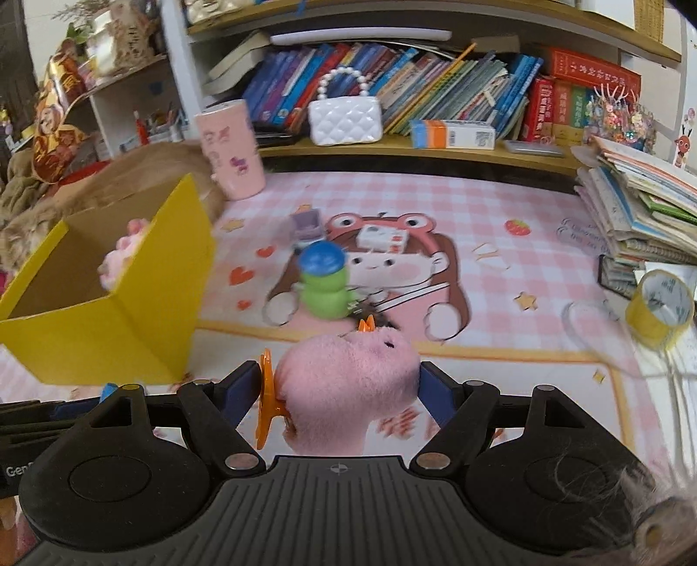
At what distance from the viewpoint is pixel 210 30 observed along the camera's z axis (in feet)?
1.476

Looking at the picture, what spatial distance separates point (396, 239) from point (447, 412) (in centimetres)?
28.4

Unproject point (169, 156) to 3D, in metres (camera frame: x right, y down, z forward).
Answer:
(-0.295, -0.234, 0.487)

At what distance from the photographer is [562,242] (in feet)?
1.157

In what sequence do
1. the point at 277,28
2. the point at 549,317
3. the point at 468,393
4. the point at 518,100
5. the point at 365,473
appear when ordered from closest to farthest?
the point at 365,473
the point at 468,393
the point at 549,317
the point at 518,100
the point at 277,28

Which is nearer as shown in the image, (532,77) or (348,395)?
(348,395)

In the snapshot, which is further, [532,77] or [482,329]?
[532,77]

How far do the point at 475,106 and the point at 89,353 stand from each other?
65.7cm

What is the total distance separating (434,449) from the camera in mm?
60

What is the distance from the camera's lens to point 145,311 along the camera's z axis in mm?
230

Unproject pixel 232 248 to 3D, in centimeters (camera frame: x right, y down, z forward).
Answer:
(-13.8, -5.4, 41.7)

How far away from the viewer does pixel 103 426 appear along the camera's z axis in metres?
0.063

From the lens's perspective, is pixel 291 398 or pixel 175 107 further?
pixel 175 107

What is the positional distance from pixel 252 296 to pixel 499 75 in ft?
1.764

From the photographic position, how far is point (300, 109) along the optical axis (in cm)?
54.9

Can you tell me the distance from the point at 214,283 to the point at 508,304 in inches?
12.90

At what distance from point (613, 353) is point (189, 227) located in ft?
1.528

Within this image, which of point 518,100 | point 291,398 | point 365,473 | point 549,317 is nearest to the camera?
point 365,473

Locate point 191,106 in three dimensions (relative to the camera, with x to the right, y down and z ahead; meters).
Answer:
(-0.283, -0.357, 0.520)

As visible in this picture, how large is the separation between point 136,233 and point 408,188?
0.393 meters

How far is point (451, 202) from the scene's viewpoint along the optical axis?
0.441 metres

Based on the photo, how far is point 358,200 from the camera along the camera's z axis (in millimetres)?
468

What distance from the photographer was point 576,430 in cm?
5.7
